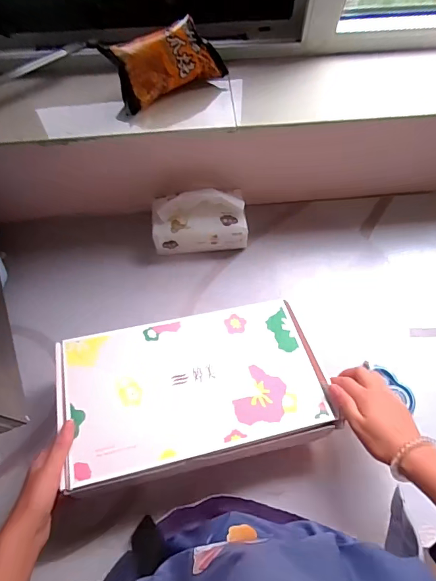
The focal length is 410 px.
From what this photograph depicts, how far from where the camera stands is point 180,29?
554mm

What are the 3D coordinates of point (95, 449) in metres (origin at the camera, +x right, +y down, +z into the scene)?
(-0.142, 0.184, 0.473)

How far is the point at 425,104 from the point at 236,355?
1.647 feet

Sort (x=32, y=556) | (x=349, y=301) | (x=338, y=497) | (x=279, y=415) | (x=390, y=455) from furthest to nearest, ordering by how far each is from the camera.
(x=349, y=301) > (x=338, y=497) > (x=279, y=415) > (x=390, y=455) > (x=32, y=556)

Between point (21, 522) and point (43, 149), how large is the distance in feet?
1.504

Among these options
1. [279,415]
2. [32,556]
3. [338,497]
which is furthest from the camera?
[338,497]

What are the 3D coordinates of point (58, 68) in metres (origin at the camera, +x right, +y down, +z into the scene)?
(-0.237, -0.330, 0.611)

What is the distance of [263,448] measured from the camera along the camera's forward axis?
49.8cm

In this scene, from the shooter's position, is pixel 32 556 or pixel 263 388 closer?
pixel 32 556

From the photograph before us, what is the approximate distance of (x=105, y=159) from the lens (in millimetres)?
630

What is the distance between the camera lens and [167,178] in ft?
2.301

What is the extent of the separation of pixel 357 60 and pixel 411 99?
0.109m

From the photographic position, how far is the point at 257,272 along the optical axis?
70.7 centimetres

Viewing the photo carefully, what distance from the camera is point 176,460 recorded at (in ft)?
1.547

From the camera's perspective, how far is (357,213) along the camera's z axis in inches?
29.28

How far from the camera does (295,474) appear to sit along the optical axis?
1.886 ft

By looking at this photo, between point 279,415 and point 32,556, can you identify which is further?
point 279,415

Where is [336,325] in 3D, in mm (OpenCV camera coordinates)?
(195, 58, 672)

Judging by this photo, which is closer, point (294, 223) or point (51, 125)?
point (51, 125)

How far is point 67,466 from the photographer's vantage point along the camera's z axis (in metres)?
0.457

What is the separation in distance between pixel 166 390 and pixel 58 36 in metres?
0.608

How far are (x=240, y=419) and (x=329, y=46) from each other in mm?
558

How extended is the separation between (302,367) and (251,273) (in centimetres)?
21.3
